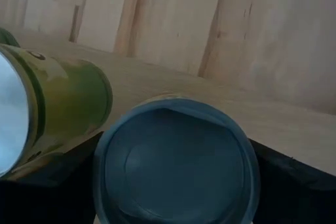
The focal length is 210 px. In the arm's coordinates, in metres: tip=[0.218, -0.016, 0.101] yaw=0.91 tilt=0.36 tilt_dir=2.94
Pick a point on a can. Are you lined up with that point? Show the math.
Can: pixel (175, 161)
Spot straight below the gripper: (172, 145)
Error right in the picture ≈ 0.002 m
Error up in the picture ≈ -0.003 m
Picture right, in the arm's axes = (cos(yaw), sin(yaw)) = (cos(0.91), sin(0.91)) = (0.614, 0.790)
Picture up, in the arm's axes = (-sin(yaw), cos(yaw)) = (-0.790, 0.614)
Move = error right × picture right + error up × picture up = 0.002 × (0.614, 0.790) + (-0.003) × (-0.790, 0.614) = (0.004, 0.000) m
Goal = tip + move = (0.218, -0.016) + (0.004, 0.000) = (0.222, -0.016) m
Distance to move = √(0.004² + 0.000²) = 0.004 m
Lined up (within 0.02 m)? 0.004 < 0.02, so yes
